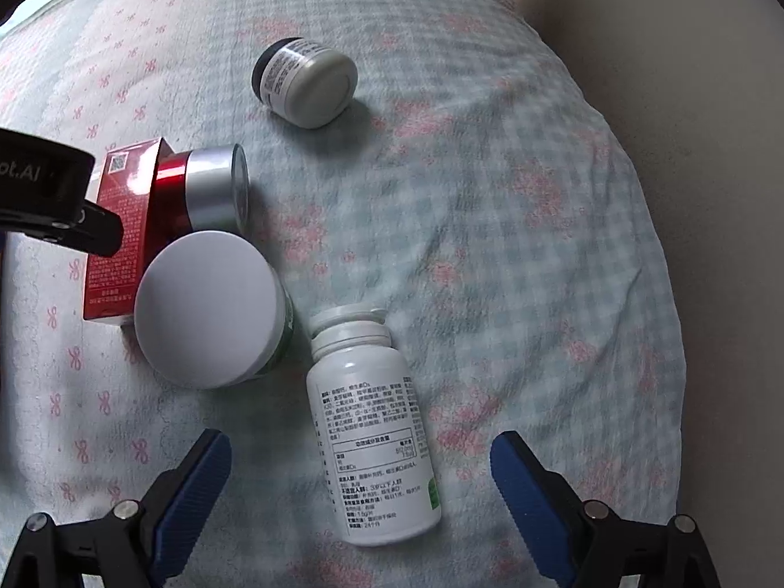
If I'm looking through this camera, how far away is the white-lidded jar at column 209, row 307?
14.0 centimeters
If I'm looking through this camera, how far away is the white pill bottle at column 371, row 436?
14.1 centimeters
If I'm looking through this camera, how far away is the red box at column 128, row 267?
15.1 centimeters
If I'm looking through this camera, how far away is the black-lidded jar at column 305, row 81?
15.7 centimeters
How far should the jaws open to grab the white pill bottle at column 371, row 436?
4.7 centimeters
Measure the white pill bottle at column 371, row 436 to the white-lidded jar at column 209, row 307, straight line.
8.6 centimeters
